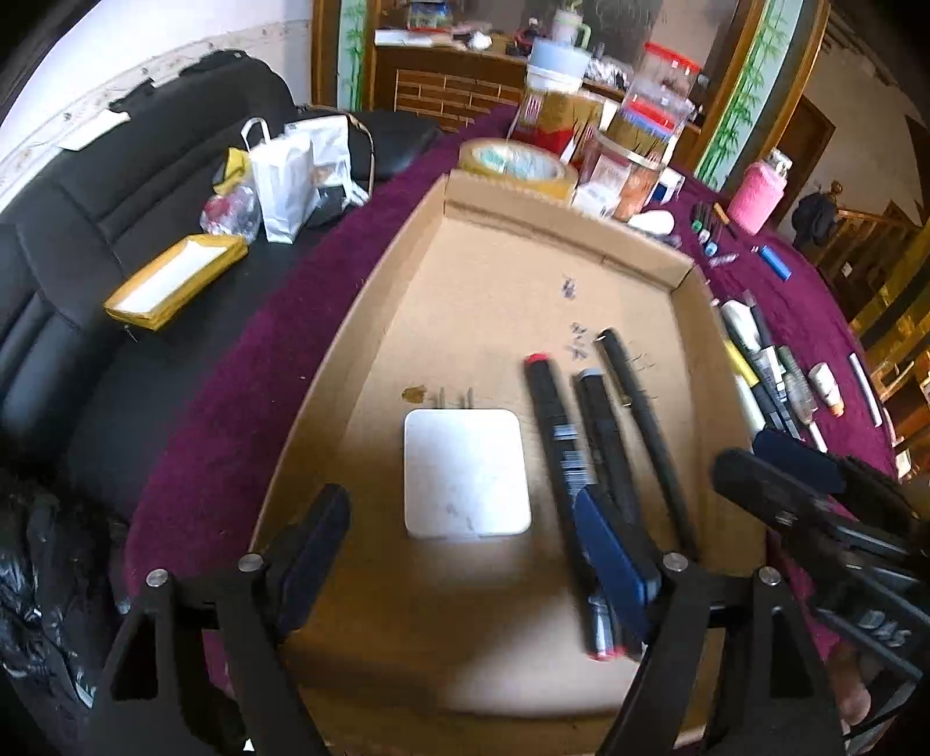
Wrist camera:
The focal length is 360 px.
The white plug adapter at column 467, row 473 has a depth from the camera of 12.9 cm.
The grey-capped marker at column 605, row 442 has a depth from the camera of 15.8 cm.
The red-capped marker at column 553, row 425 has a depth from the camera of 15.7 cm.
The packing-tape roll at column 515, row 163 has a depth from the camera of 29.5 cm.
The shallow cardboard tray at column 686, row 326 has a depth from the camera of 22.4 cm.
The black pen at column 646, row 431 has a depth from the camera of 17.3 cm.
